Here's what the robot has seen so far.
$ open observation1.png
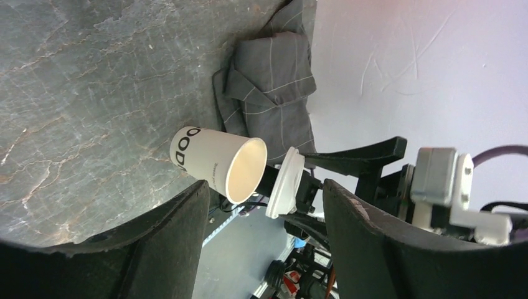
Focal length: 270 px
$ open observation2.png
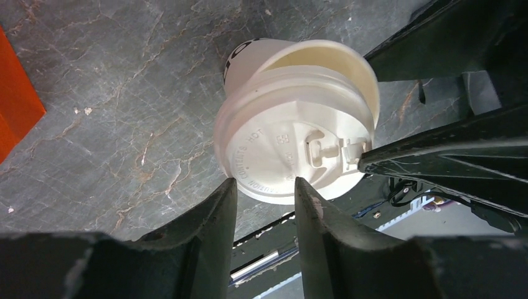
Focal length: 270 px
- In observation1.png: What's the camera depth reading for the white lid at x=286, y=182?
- I'd say 28.0 cm.
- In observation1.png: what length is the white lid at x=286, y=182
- About 7.3 cm.
